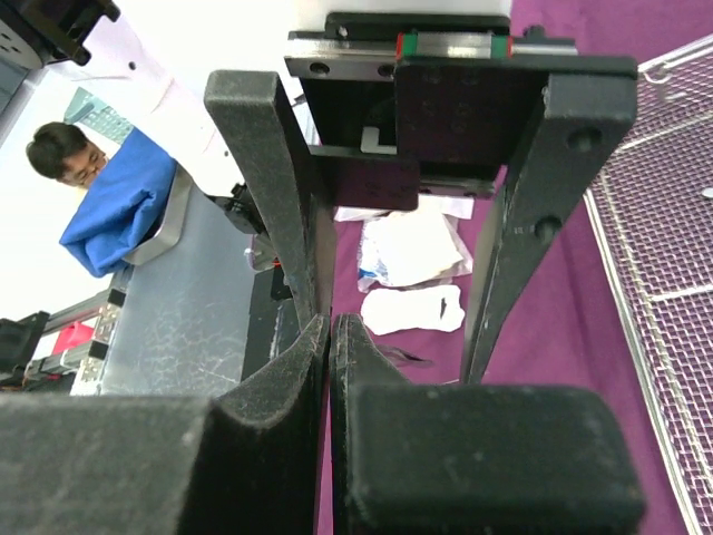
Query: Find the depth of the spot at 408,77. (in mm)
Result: 116 millimeters
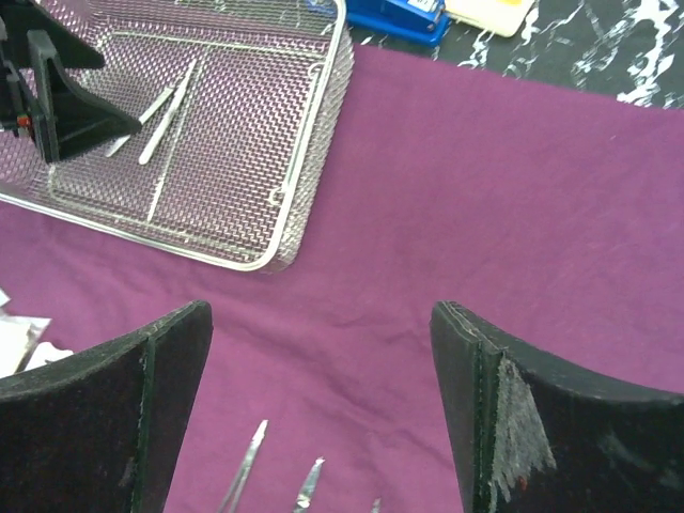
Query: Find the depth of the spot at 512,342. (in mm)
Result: 101 millimeters
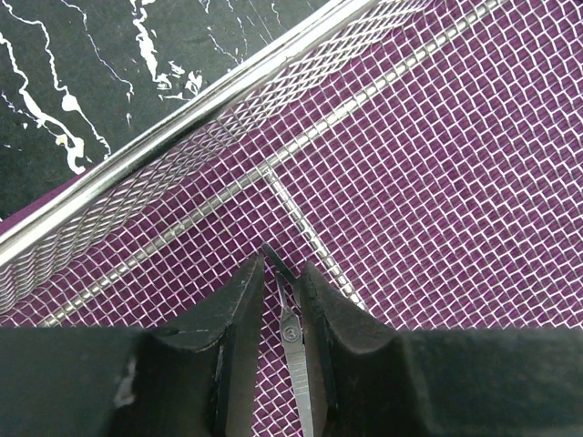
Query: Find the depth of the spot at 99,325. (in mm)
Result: 156 millimeters
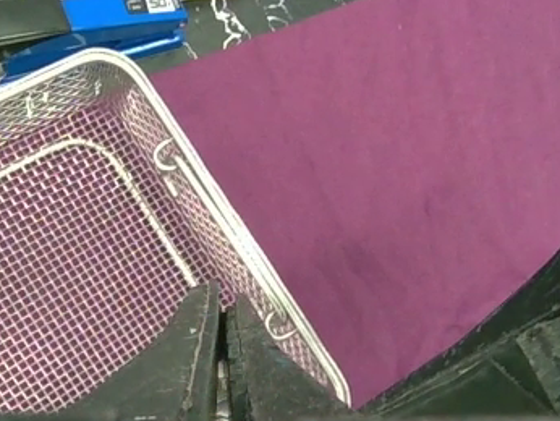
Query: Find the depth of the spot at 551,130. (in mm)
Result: 528 millimeters
